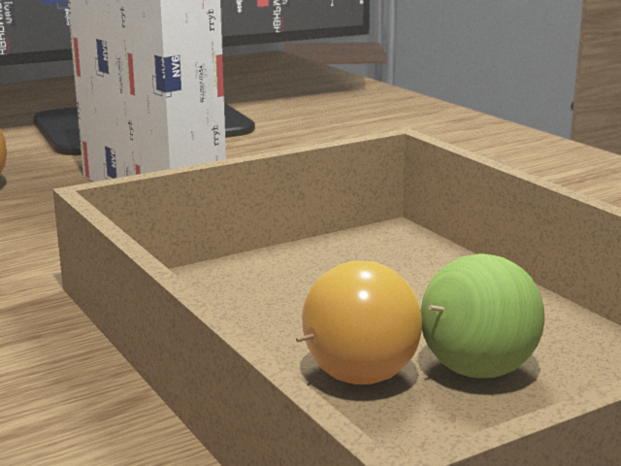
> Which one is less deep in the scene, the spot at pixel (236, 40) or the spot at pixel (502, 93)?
The spot at pixel (236, 40) is closest.
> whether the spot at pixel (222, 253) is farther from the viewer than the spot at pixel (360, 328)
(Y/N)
Y
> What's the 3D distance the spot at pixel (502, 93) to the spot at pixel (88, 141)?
Estimated: 320.5 cm.
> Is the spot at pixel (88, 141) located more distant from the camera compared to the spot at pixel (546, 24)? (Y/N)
N
